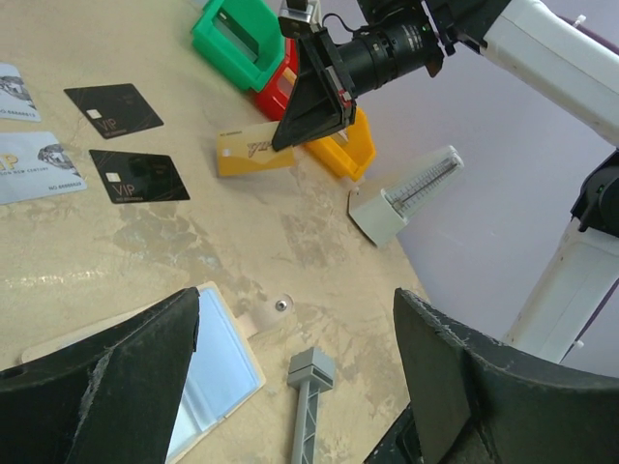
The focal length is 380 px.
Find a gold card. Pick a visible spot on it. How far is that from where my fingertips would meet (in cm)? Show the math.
Where the fingertips would meet: pixel (294, 297), depth ≈ 14.8 cm
Gold card: pixel (246, 152), depth ≈ 41.6 cm
Forward = object depth - fingertip depth = 41.6 - 14.8 = 26.8 cm
Right of the fingertips ≈ -6.9 cm
Down from the fingertips ≈ -11.6 cm
Distance = √(forward² + right² + down²) = √(26.8² + (-6.9)² + (-11.6)²) = 30.0 cm
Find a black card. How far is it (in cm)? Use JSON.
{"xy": [117, 110], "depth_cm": 36.0}
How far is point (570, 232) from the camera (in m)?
0.387
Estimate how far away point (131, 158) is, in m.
0.344
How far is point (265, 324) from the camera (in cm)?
35.3
